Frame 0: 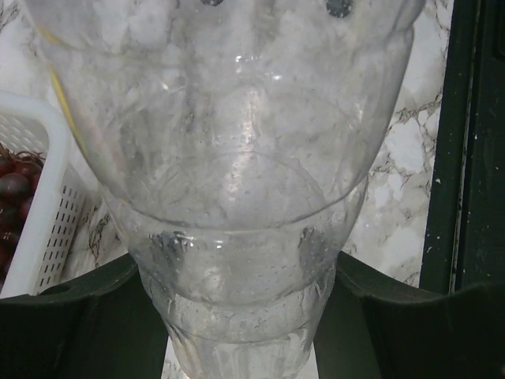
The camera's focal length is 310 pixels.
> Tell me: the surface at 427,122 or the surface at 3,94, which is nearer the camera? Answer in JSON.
{"estimate": "surface at 3,94"}
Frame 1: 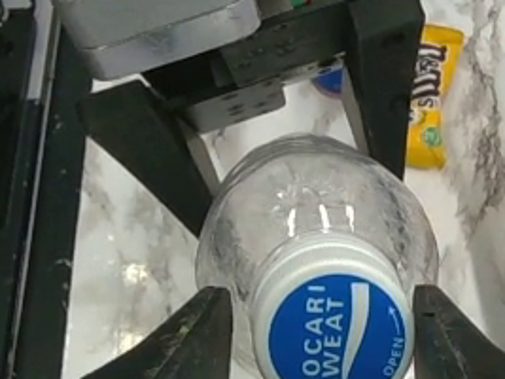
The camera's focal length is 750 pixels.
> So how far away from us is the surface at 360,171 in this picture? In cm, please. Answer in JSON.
{"estimate_cm": 17.9}
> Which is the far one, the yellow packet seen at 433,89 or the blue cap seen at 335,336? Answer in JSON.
{"estimate": "yellow packet"}
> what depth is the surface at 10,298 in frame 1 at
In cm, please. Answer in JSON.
{"estimate_cm": 52.0}
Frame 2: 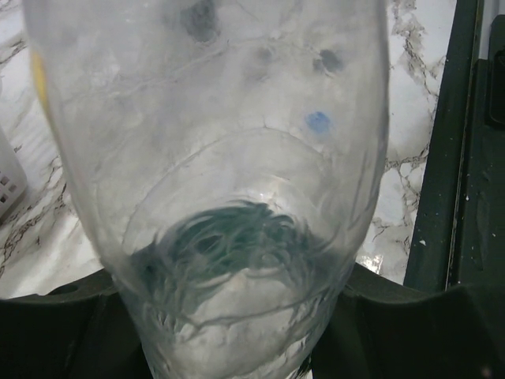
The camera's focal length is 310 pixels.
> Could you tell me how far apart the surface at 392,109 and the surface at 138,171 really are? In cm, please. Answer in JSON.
{"estimate_cm": 26.8}
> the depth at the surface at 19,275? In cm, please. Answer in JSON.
{"estimate_cm": 24.3}
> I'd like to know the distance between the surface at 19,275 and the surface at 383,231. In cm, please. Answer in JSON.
{"estimate_cm": 29.7}
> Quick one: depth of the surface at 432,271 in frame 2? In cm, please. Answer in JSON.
{"estimate_cm": 24.9}
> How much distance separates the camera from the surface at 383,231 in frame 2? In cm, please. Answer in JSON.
{"estimate_cm": 25.9}
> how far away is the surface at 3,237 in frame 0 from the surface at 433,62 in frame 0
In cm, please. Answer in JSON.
{"estimate_cm": 43.4}
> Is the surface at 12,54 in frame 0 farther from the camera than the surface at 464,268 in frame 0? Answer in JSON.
{"estimate": true}
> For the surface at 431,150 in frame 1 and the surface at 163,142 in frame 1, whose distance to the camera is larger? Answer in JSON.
{"estimate": "surface at 431,150 in frame 1"}
